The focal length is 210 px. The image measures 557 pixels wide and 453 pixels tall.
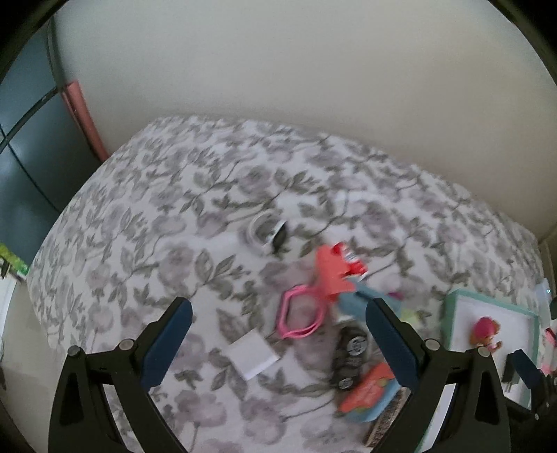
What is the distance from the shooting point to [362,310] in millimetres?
188

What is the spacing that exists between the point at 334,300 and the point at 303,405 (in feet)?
0.407

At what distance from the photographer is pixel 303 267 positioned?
268 mm

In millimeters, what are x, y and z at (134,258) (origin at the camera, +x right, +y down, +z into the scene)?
(-227, 30, 285)

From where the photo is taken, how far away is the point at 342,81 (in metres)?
0.338

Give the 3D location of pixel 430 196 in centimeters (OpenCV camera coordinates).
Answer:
(28.6, -8.1, 32.1)

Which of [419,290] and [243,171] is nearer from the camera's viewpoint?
[419,290]

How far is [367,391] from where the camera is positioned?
16.4cm

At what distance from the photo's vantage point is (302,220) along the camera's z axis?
0.994 ft

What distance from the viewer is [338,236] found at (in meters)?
0.287

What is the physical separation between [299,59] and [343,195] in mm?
316

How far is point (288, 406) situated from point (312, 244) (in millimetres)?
205

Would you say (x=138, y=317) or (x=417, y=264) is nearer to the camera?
(x=138, y=317)

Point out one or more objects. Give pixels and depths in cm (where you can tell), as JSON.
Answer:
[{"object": "pink bracelet", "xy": [299, 315]}, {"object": "flat white card", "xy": [253, 354], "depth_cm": 19.2}, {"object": "black toy car", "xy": [350, 355], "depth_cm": 18.4}, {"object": "red-and-white small bottle", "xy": [352, 260], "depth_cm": 24.8}, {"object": "bed", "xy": [167, 216], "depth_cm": 32.5}]

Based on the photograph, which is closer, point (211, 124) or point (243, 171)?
point (243, 171)

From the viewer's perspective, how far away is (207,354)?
0.213 m

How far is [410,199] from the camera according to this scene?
31.9 cm

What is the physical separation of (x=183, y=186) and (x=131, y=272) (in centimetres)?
18.2
